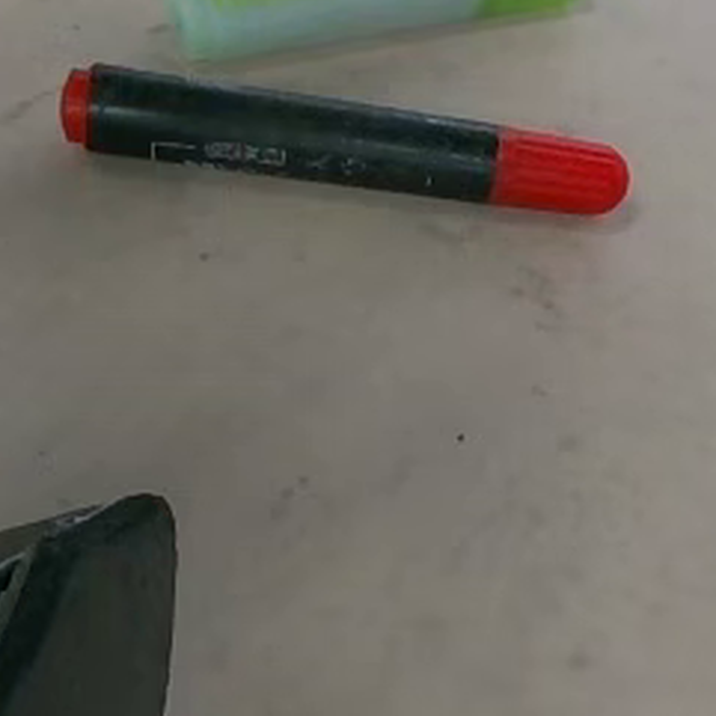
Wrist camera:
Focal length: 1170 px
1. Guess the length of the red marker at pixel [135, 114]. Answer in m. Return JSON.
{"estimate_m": 0.116}
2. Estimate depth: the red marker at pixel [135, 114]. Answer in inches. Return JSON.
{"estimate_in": 8.9}
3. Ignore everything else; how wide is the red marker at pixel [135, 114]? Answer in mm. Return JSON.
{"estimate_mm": 15}
